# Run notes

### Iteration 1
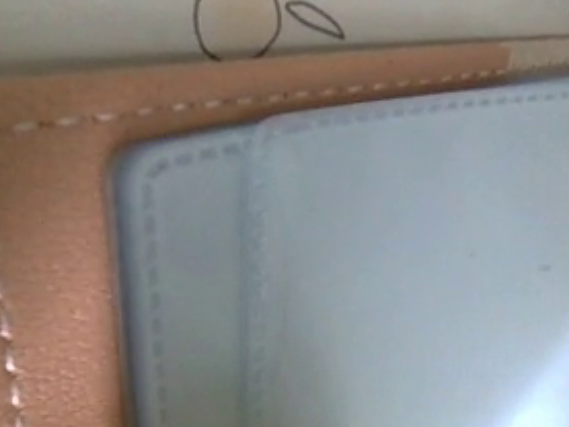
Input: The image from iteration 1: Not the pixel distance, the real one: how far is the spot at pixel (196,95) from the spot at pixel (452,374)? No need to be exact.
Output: Approx. 4 cm
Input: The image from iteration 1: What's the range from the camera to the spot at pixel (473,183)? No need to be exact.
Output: Approx. 8 cm

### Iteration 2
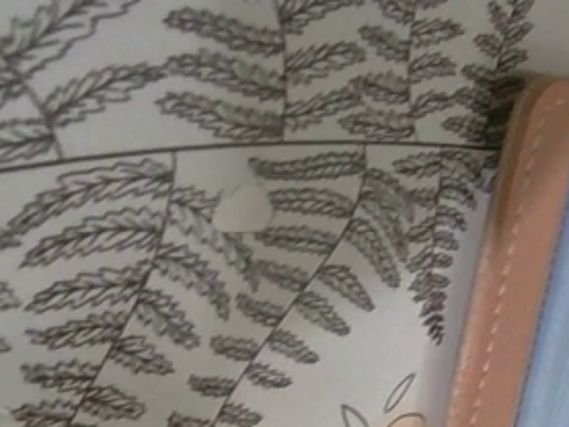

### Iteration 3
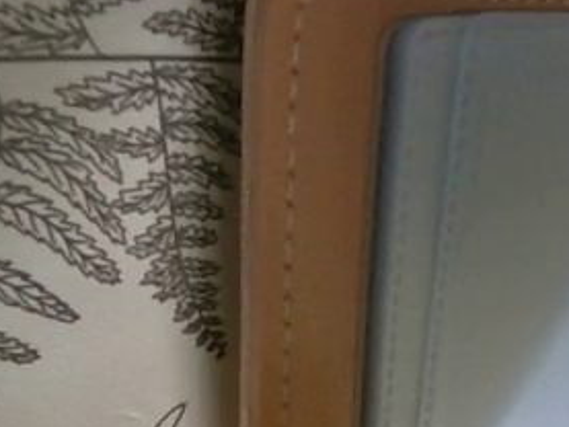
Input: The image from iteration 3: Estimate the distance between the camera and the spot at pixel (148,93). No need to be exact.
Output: Approx. 7 cm

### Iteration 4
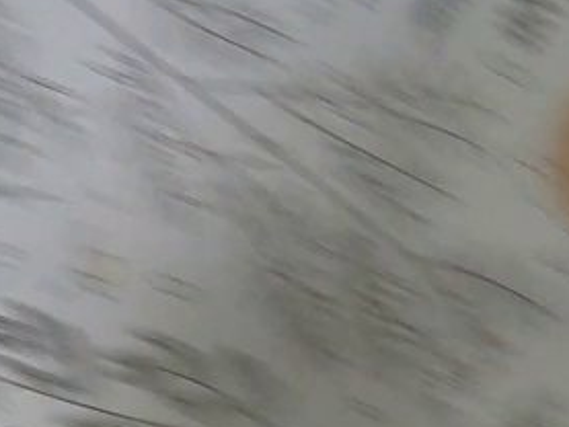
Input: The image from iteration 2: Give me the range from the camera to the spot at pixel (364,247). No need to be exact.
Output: Approx. 10 cm
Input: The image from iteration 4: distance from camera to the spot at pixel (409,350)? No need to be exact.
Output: Approx. 17 cm
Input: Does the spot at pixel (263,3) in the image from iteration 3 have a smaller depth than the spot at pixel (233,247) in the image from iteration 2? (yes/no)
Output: Yes
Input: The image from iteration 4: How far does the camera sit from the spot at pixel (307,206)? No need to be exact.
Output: Approx. 18 cm
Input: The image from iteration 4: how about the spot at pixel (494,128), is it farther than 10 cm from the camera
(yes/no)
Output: Yes
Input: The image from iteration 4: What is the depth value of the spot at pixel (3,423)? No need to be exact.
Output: Approx. 16 cm
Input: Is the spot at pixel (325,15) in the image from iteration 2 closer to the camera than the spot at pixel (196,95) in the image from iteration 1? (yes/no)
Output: No
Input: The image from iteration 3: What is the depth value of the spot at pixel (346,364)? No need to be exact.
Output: Approx. 8 cm
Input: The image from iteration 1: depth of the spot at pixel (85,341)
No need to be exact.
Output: Approx. 6 cm
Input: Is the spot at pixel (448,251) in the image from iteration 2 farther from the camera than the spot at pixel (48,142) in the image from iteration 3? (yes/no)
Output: Yes
